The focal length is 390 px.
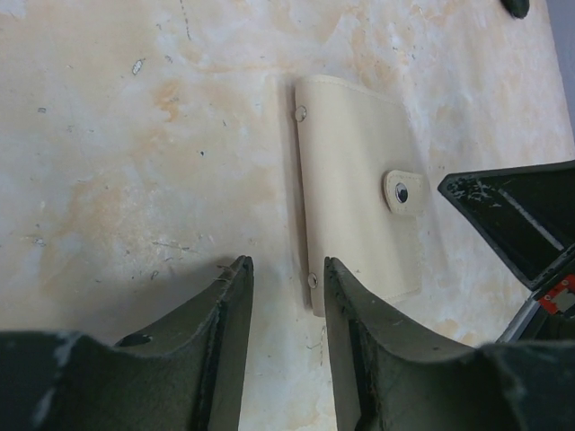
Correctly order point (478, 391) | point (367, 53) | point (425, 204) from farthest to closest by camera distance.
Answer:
point (425, 204), point (367, 53), point (478, 391)

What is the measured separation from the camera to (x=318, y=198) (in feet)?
0.547

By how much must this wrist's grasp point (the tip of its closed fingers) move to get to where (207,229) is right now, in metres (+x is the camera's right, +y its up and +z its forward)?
(-0.029, 0.014, -0.004)

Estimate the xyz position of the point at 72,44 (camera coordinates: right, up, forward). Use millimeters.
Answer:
(-68, 54, 120)

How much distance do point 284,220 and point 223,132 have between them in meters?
0.045

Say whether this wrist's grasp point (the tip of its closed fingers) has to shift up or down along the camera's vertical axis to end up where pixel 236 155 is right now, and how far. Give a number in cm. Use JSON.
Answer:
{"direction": "up", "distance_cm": 4.3}

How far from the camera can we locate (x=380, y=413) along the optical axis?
0.060m

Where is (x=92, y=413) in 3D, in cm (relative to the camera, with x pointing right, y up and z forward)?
(-1.9, -1.9, 3.7)

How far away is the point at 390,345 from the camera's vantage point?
0.239ft

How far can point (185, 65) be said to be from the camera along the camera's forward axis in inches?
5.71

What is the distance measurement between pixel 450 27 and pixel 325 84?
7.12 inches

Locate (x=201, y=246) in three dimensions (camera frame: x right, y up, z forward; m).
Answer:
(-0.032, -0.011, 0.143)

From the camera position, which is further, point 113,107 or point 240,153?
point 240,153

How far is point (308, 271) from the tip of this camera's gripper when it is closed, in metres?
0.029

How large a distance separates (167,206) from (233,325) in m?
0.056

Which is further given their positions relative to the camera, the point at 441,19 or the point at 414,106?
the point at 441,19

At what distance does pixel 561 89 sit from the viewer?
472 millimetres

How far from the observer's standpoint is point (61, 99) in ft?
0.384

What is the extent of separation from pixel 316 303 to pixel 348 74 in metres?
0.121

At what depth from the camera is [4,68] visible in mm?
108

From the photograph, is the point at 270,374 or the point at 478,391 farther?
the point at 270,374

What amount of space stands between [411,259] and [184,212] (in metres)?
0.121

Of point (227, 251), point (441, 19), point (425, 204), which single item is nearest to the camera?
point (227, 251)

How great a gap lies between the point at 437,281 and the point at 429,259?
0.017 metres

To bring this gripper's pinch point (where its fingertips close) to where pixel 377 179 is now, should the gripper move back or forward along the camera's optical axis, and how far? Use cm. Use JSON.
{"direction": "forward", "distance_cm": 3.6}

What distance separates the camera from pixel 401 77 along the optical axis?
24.0 cm

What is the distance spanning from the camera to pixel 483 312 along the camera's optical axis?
0.283 metres
